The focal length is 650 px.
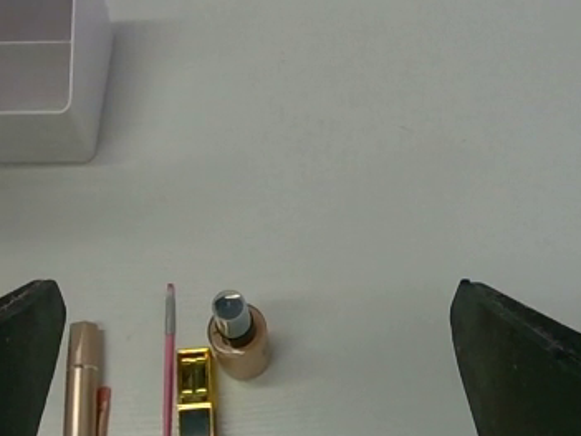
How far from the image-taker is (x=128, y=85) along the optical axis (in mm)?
550

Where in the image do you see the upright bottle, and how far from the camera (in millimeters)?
(242,339), 381 millimeters

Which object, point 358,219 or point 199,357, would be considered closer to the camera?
point 199,357

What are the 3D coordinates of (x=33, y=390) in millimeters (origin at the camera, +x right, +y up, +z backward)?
(-52, -35, -130)

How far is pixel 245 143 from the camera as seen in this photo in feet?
1.71

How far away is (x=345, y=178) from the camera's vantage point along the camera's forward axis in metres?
0.50

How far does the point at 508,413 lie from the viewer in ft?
0.39

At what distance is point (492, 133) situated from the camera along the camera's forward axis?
52.0cm

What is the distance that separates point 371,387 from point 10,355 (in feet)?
1.12

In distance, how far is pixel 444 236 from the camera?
0.48m

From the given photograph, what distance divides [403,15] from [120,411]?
401 mm

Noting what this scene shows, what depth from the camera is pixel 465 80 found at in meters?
0.54

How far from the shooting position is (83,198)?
50.1cm

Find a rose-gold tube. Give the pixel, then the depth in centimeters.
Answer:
(81, 385), 42.1 centimeters

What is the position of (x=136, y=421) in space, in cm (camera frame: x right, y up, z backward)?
(-10.1, -13.3, -42.3)

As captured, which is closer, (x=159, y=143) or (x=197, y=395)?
(x=197, y=395)

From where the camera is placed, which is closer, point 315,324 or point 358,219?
point 315,324

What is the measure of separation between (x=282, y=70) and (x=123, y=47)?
0.14 meters

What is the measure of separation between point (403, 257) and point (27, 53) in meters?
0.31
